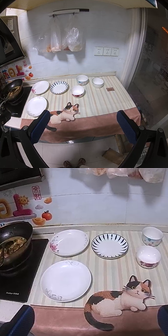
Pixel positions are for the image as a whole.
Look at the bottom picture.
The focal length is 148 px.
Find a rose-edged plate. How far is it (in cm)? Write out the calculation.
Location: (69, 242)
Opposite edges: (49, 247), (88, 239)
Span in the image = sqrt((88 - 49)**2 + (247 - 239)**2) = 40 px
Actual span ~ 21.2 cm
Distance = focal length * actual span / span in the image = 148 * 21.2 / 40 = 78.4 cm
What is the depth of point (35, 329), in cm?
47.8
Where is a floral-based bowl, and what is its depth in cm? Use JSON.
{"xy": [148, 256], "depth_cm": 68.6}
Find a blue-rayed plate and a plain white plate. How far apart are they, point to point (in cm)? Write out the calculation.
Blue-rayed plate: at (109, 245), depth ~ 75.4 cm
Plain white plate: at (66, 280), depth ~ 60.9 cm
Gap across the image ~ 25.5 cm
Depth gap = 75.4 - 60.9 = 14.5 cm
Distance = sqrt(gap across the image**2 + depth gap**2) = sqrt(25.5**2 + 14.5**2) = 29.3 cm
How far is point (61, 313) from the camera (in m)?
0.509
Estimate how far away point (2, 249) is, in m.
0.579
